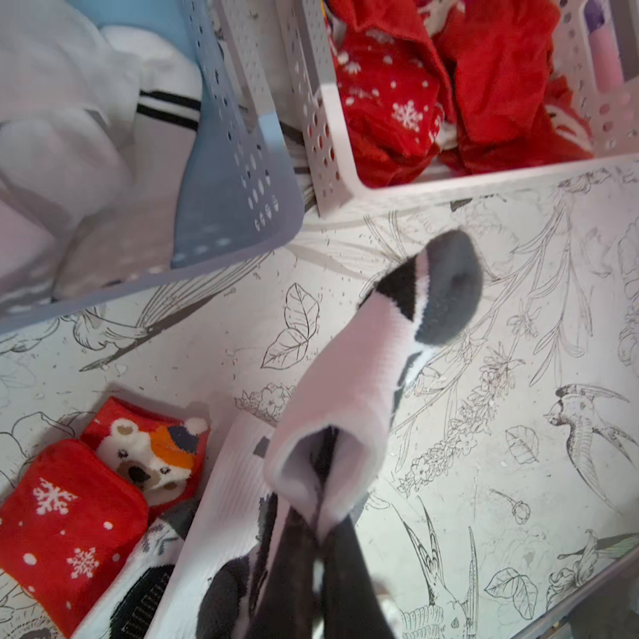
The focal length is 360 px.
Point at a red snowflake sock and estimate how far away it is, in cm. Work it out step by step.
Position in the image: (62, 533)
Edge pixels: (15, 490), (116, 574)
Apparent size = sqrt((116 - 15)**2 + (574 - 490)**2) = 131 px
Real size ~ 7.6 cm
Distance = focal length * real size / apparent size = 360 * 7.6 / 131 = 20.9 cm
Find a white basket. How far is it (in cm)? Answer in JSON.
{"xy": [620, 112], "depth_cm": 31.2}
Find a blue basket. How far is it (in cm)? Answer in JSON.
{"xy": [239, 203], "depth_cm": 26.2}
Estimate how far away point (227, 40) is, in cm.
19.4
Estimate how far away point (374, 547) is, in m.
0.294
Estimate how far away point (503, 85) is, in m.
0.257
